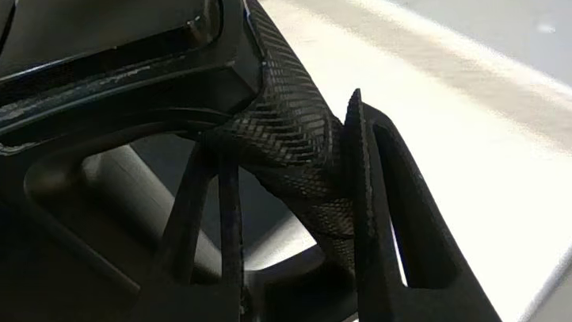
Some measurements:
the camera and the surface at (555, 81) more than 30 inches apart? no
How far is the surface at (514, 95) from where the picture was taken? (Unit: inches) ~18.5 inches
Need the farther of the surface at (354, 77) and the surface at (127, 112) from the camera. the surface at (354, 77)
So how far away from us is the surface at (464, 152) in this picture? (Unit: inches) ~18.2 inches
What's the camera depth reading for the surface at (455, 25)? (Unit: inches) ~19.3 inches
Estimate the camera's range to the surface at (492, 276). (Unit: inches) ~15.3 inches
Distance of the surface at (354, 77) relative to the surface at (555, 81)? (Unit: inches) ~7.2 inches
